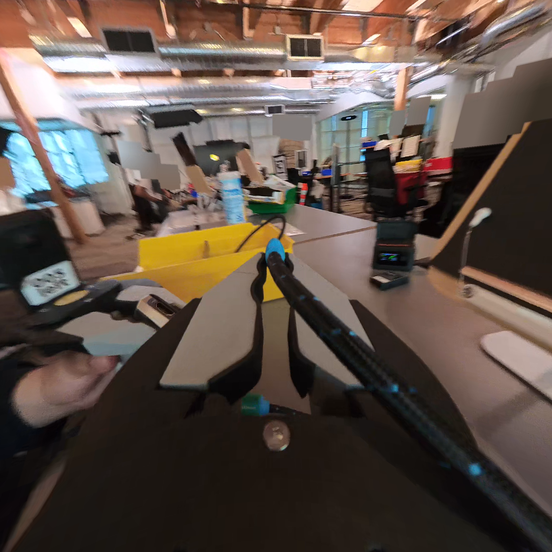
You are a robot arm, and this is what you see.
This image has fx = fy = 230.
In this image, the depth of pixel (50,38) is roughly three hundred two centimetres.
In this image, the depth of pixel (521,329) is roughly seventeen centimetres.
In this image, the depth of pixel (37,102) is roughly four hundred thirty-four centimetres.
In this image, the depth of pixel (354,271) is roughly forty-nine centimetres.
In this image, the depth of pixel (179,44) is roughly three hundred forty-five centimetres.
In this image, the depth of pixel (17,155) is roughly four hundred twenty-seven centimetres.
